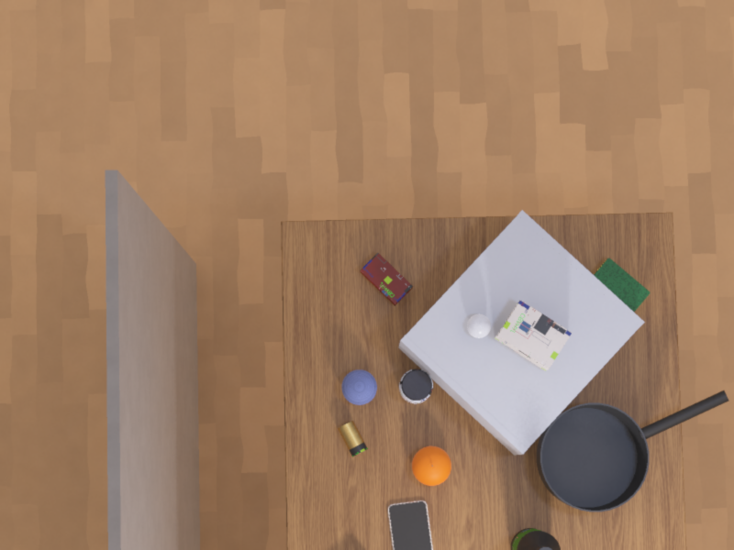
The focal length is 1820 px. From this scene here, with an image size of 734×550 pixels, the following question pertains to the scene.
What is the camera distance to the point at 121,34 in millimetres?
4333

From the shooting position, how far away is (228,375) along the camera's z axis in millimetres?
4247

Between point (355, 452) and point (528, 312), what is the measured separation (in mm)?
455

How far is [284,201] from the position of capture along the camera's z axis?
4.291 metres

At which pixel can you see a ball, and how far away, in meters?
(479,325), 3.240 meters

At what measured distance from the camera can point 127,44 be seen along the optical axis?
170.50 inches

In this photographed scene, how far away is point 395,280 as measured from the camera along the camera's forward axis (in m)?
3.459

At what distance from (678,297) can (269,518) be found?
42.66 inches

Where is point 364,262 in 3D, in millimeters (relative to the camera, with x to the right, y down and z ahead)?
(-4, -24, 3495)

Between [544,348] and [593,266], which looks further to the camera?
[593,266]

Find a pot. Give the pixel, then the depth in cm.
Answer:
[603,453], 345.2 cm

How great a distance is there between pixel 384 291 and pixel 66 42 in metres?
1.291

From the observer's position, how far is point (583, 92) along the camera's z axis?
4318 millimetres

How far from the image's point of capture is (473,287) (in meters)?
3.291

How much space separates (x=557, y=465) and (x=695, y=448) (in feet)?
2.878

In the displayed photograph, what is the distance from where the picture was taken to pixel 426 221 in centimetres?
350.3

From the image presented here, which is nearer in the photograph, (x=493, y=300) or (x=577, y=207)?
(x=493, y=300)

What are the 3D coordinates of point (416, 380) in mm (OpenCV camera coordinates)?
(91, 196, 3375)
